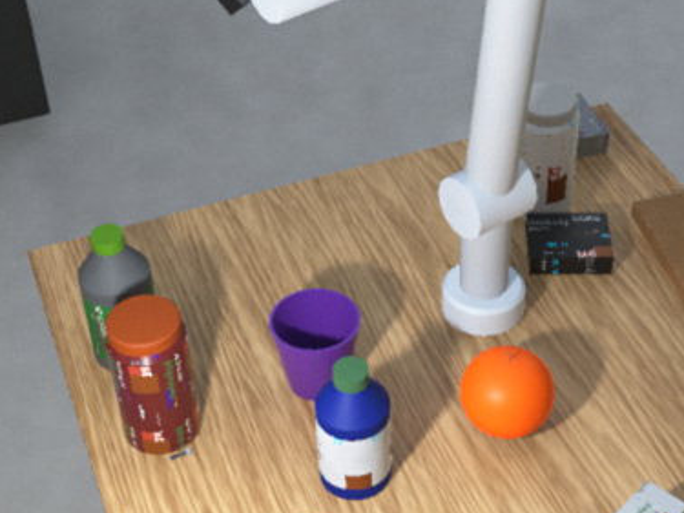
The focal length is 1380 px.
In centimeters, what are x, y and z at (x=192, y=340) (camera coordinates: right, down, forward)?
(-14.6, 8.2, 134.4)

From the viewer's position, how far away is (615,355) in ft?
4.289

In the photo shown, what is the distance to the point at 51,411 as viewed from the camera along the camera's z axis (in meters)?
2.167

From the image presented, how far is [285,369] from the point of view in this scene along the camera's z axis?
4.147 feet

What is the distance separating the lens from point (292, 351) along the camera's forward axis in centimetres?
122.3

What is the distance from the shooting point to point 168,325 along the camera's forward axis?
115.9 cm

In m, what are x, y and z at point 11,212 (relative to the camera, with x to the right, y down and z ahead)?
(-0.608, -0.081, 2.543)

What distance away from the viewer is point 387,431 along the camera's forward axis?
1.157 meters

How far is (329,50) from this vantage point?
291.4 centimetres

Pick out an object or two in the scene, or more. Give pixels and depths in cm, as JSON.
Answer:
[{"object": "jar", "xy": [551, 145], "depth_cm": 138.0}]

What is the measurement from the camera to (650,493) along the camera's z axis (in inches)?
44.76

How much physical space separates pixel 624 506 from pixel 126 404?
0.431m
